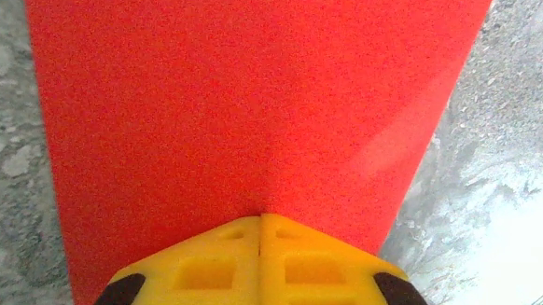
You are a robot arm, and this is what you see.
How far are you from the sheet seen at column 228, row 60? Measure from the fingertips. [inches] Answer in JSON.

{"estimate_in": 2.0}

